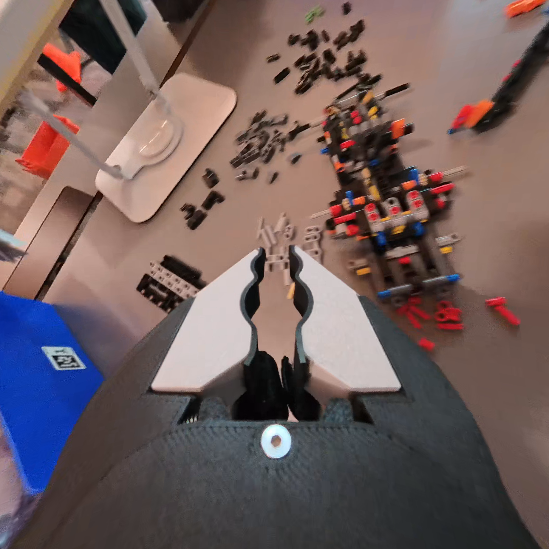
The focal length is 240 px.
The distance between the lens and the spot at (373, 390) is 2.5in.
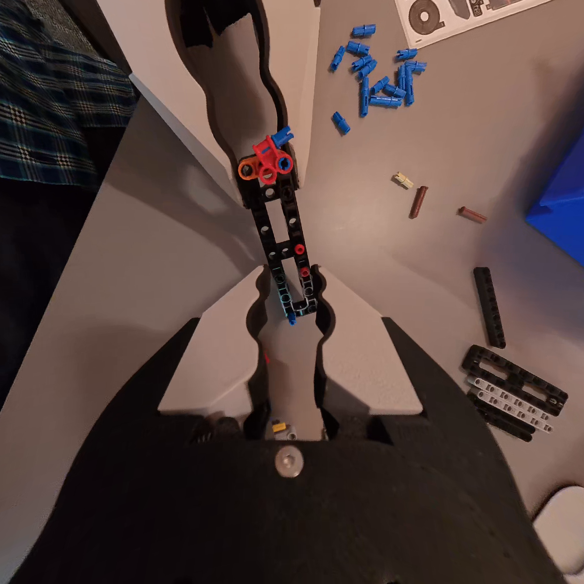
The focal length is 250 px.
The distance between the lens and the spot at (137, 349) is 6.9in.
